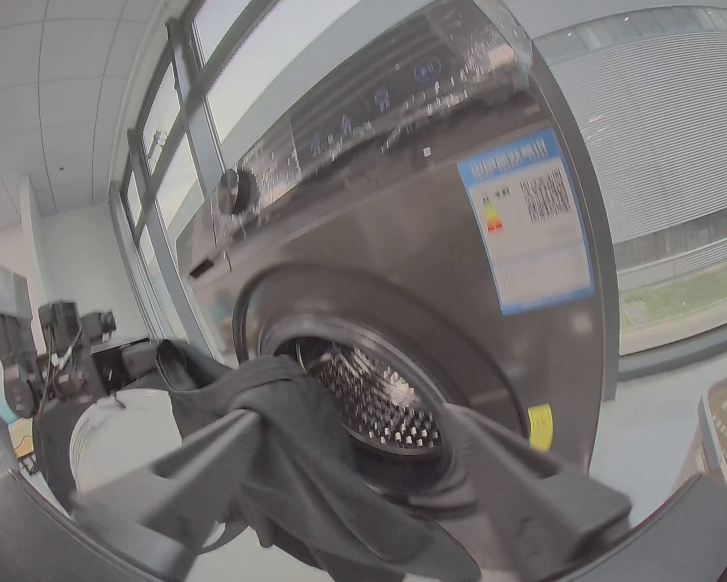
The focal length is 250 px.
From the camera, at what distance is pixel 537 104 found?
112 mm

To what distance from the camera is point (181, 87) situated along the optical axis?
3.582 ft

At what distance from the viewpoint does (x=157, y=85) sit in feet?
4.65

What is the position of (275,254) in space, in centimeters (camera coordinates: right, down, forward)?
(-9.9, -4.0, 26.9)

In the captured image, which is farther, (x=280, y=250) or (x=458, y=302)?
(x=280, y=250)

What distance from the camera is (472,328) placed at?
0.619ft

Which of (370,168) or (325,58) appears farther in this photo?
(325,58)

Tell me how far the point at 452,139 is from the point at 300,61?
3.933 feet

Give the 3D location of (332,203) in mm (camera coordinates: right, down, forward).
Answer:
(-26, -76, 207)

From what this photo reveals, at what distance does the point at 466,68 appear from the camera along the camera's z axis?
0.12 meters

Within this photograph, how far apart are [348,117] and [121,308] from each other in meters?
4.06

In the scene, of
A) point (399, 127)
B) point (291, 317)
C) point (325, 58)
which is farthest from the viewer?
point (325, 58)

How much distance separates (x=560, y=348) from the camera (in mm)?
157

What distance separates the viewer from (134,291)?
2684 mm

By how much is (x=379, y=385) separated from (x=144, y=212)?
2939mm

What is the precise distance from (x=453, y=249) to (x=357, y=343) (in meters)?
0.14

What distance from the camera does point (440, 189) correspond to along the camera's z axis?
0.16 m

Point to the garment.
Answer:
(300, 468)
